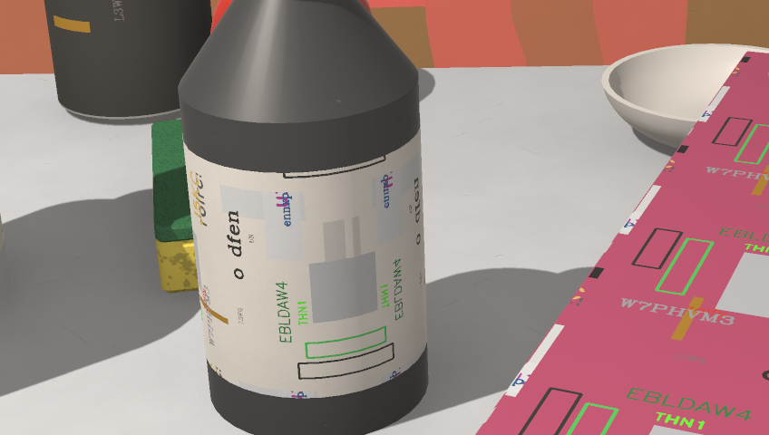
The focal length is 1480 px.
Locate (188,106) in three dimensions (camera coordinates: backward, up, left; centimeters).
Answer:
(-39.7, 3.0, 5.3)

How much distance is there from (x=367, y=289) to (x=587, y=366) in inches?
3.30

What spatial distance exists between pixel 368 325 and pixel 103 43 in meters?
0.279

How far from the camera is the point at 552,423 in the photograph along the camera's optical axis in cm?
32.2

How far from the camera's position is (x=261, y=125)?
383 mm

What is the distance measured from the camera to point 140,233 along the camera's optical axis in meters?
0.556

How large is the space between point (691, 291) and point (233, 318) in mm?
127

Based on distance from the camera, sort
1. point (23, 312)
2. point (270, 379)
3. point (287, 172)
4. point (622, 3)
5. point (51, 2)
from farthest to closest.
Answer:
1. point (622, 3)
2. point (51, 2)
3. point (23, 312)
4. point (270, 379)
5. point (287, 172)

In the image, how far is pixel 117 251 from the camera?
1.779 feet

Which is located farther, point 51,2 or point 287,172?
point 51,2

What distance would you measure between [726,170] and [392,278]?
109 millimetres

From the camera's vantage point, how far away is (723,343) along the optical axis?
0.350 m

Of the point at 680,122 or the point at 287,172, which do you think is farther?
the point at 680,122

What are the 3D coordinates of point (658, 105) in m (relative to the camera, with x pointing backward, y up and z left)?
(-0.639, 0.048, -0.119)

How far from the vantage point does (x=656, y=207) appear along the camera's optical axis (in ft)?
1.379

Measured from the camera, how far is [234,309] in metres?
0.412

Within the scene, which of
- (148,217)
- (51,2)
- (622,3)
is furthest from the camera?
(622,3)

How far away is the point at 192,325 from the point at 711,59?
285 millimetres

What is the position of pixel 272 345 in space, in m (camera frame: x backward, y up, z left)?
(-0.411, -0.036, 0.031)

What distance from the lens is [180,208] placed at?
511 millimetres

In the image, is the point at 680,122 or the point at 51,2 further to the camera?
the point at 51,2

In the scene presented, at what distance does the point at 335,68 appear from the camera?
38.6cm

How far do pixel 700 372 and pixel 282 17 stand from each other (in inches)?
5.56
